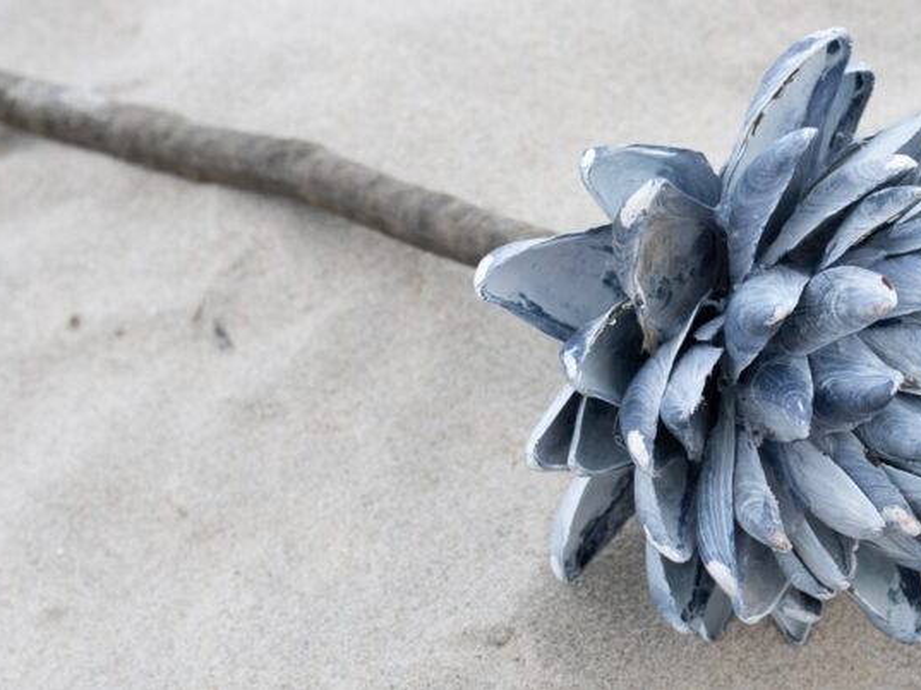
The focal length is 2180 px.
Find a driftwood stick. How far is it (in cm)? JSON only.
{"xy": [225, 157], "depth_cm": 93.2}
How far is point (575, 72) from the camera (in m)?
0.98
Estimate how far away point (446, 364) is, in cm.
84.9
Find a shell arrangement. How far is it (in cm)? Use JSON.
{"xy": [800, 354], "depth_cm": 63.3}
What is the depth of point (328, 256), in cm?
90.7
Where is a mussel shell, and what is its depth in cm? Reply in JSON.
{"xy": [758, 198], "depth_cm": 64.1}
